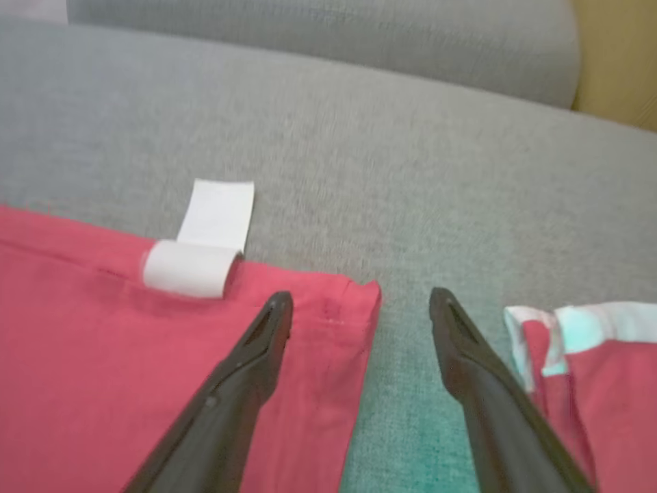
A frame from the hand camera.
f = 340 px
Question: distance from the spot at pixel (56,189) to the white label at (204,252)? Use inches.
Answer: roughly 3.0 inches

Question: distance from the spot at pixel (135,437) to the spot at pixel (575,371)? Use inches.
Answer: roughly 5.1 inches

Question: distance from the spot at pixel (203,424) to the spot at pixel (625,428)? Use inches.
Answer: roughly 4.5 inches

Question: distance from the spot at pixel (312,186) to the spot at pixel (51,108)? Use inches.
Answer: roughly 5.4 inches

Question: What's the distance from my viewpoint to the spot at pixel (312,186)? Use inches.
Answer: roughly 6.2 inches

Question: Tell me how far into the scene the white label at (204,252) sits, measured from the camera. Use inches.
Answer: roughly 4.9 inches

Question: Could you estimate how far the spot at pixel (575,371) is from the camera? Use inches.
Answer: roughly 3.6 inches

